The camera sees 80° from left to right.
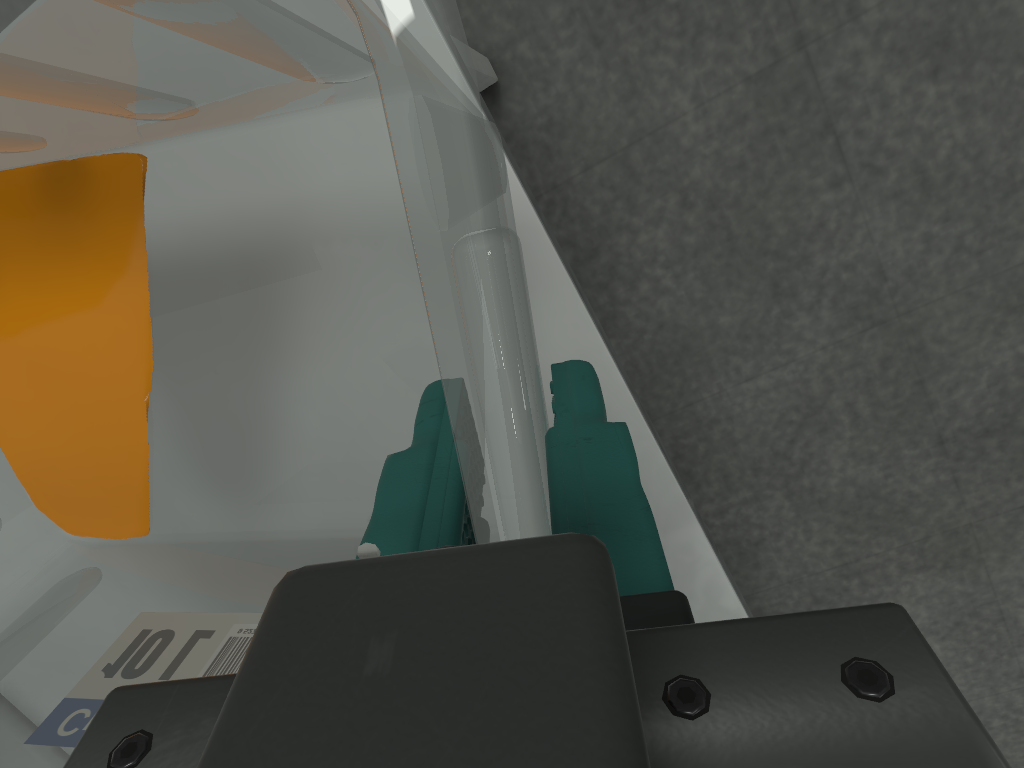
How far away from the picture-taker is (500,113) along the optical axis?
104.6 cm

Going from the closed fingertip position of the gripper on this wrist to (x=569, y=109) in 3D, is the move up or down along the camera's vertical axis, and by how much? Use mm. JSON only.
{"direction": "up", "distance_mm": 471}

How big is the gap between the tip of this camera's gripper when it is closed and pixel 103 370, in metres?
0.245

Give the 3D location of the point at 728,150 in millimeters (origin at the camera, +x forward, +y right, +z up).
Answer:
(1032, 365, 393)

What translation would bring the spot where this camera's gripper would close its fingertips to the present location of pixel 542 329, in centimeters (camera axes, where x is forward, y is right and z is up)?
(24.7, 1.9, 4.4)

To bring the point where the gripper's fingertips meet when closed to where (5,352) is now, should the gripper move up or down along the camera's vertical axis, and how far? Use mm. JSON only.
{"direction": "up", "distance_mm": 24}

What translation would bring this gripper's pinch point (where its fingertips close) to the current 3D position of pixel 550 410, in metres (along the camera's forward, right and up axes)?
(0.270, 0.026, -0.010)

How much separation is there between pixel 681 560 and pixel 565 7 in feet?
2.929

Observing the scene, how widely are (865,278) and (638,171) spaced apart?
1.476 ft

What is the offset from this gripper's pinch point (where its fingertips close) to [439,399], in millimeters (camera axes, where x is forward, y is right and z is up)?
(-16, -18, 5)

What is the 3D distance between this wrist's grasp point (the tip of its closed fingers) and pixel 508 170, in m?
0.249

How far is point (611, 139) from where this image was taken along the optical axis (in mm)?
1044

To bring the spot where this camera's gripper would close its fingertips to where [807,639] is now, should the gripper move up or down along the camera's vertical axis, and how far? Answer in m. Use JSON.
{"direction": "down", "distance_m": 0.019}

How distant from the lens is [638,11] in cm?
96.6

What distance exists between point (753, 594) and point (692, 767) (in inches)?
59.22

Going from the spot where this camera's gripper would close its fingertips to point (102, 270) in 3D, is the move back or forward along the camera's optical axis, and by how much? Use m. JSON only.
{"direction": "forward", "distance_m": 0.120}

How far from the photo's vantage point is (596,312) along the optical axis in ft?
3.831

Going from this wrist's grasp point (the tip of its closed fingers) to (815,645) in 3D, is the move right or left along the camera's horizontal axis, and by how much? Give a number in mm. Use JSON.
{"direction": "right", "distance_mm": 31}

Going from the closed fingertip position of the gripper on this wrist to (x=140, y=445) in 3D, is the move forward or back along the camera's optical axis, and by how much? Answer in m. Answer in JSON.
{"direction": "forward", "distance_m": 0.156}

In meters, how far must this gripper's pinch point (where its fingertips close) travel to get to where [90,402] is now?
0.259
